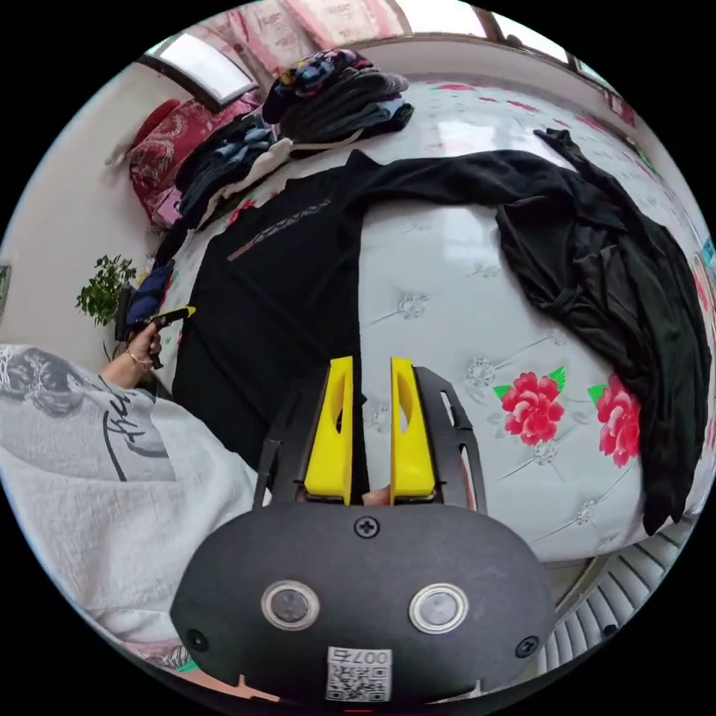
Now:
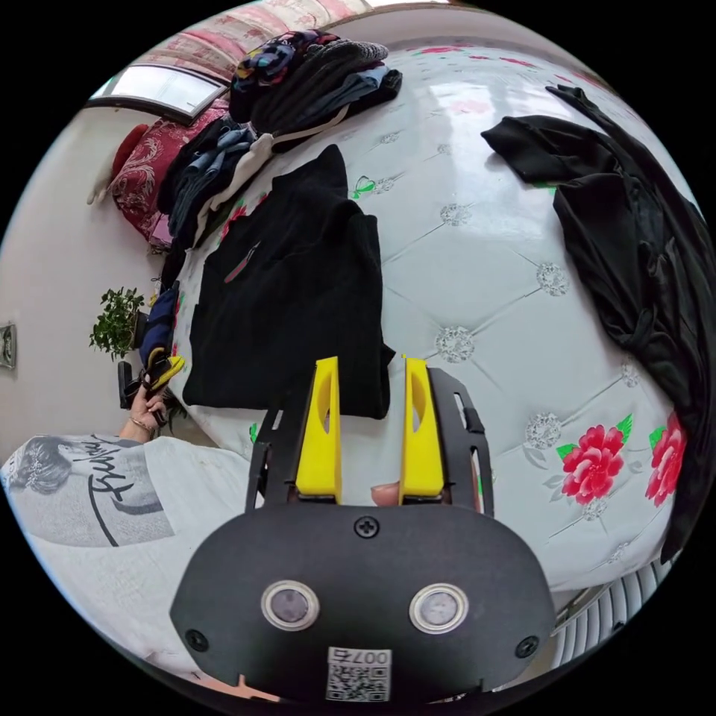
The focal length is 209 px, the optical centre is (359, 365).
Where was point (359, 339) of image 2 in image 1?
[340, 301]
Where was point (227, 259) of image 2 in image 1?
[233, 240]
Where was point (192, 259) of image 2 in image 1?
[192, 240]
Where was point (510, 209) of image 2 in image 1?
[464, 221]
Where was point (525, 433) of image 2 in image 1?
[464, 372]
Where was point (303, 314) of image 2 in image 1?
[297, 283]
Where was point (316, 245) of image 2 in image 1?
[316, 234]
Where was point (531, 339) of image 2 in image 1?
[468, 305]
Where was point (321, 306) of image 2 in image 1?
[313, 278]
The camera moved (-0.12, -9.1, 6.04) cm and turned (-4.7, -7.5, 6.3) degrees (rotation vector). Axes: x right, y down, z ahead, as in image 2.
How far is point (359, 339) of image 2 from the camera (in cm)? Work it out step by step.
Match in image 1: (340, 301)
Lens distortion: small
Without the rotation = (340, 301) rotated by (4.7, 7.5, -6.3) degrees = (359, 283)
Shift in y = 283 − 339 = -56 px
Pixels from centre = 283 − 365 = -82 px
Depth = (focal length × move down − pixels from centre × move ahead) ÷ shift = (209 × (-9.1) − (-82) × 6.04) ÷ (-56) = (-1901.9 − (-495.28)) ÷ (-56) = -1406.62 ÷ (-56) = 25.1 cm
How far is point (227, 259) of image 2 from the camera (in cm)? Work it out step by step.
Match in image 1: (233, 240)
Lens distortion: too large to triangulate
Depth by eye ≈ 45.8 cm
